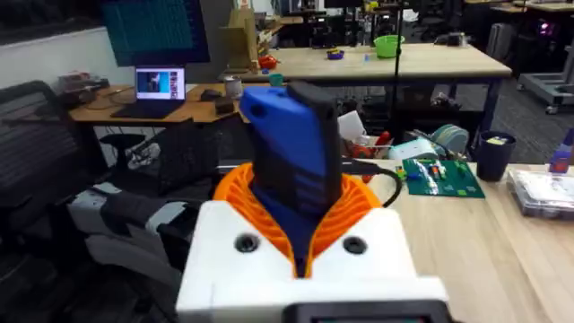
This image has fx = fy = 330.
Query: In this picture, how far from the camera is the point at (505, 20)?
Result: Around 3.93 m.
Query: How do the point at (382, 46) and the point at (183, 86) compare, which is closer to the camera?
Result: The point at (183, 86).
Query: Along the viewing direction, how far away is the point at (518, 76)?
Result: Around 3.66 m.
Query: Give the 3D distance separating the point at (183, 86) and the point at (169, 64).
Result: Around 0.21 m.
Query: What distance separates the point at (169, 64) from the camera?
Result: Around 1.68 m.
Query: Let me know the depth of the point at (69, 125).
Result: Around 1.35 m.
